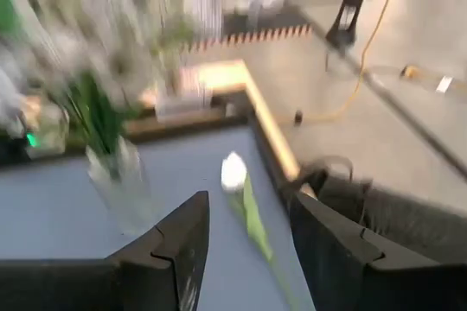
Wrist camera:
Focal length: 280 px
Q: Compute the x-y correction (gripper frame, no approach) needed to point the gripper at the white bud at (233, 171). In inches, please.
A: Right 0.1 inches / down 3.7 inches.
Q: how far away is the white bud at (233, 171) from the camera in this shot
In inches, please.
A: Approximately 14.6 inches.
